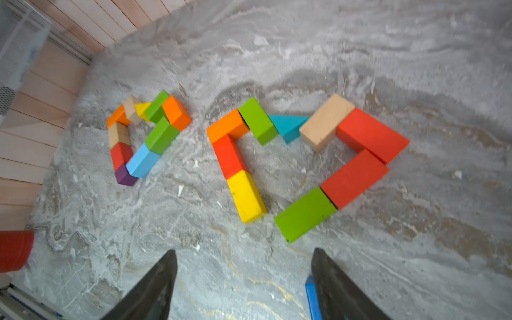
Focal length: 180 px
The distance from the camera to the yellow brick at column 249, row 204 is 22.3 cm.
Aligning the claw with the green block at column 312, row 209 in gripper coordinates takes 7.0 cm right and 4.5 cm down.
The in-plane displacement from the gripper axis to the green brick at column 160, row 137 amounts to 16.1 cm left and 2.9 cm down.
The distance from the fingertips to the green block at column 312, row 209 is 12.1 cm.
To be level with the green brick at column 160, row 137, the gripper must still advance 25.1 cm.
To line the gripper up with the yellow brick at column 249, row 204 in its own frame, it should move 0.3 cm right and 6.1 cm down.
